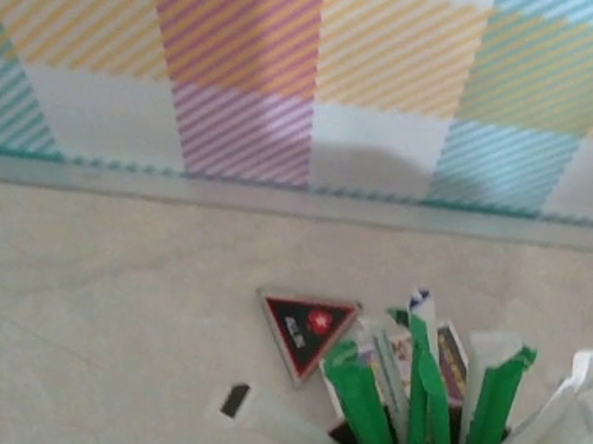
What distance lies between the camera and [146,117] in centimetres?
45.2

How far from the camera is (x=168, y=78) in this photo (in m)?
0.418

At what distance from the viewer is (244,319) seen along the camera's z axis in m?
0.426

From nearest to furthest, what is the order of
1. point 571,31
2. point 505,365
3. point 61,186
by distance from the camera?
point 505,365 → point 571,31 → point 61,186

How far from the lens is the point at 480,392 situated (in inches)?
8.43

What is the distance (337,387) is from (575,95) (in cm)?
26.4

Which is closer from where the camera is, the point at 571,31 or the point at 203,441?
the point at 571,31

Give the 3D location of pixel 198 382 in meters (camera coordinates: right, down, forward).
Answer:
(-0.058, 0.097, 0.404)

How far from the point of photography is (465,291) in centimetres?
44.0

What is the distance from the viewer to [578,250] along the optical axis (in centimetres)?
46.1

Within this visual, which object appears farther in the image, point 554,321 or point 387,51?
point 554,321

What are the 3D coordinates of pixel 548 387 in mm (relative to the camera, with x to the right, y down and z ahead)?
(162, 107, 406)

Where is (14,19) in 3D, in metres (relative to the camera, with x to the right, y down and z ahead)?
(-0.153, -0.110, 0.394)

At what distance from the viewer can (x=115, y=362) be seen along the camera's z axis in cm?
41.0

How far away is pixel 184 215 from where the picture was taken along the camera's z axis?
0.464 metres

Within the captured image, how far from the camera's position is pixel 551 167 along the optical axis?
44.2cm

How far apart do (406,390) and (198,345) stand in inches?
8.72

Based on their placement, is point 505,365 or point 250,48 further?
point 250,48

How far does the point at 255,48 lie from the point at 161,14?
0.052 metres

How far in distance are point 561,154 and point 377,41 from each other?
153 millimetres

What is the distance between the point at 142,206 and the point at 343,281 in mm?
145

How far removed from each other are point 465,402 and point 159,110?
0.294 meters

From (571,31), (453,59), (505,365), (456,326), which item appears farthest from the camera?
(456,326)
